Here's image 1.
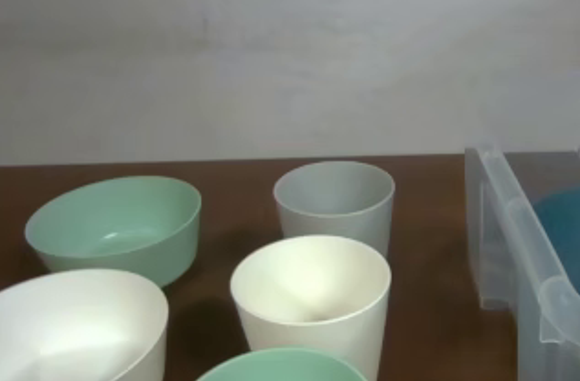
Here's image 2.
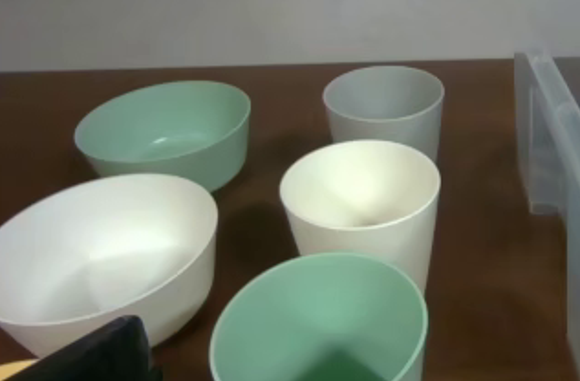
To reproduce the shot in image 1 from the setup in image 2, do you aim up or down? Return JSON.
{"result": "up"}

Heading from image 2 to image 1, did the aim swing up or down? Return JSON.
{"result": "up"}

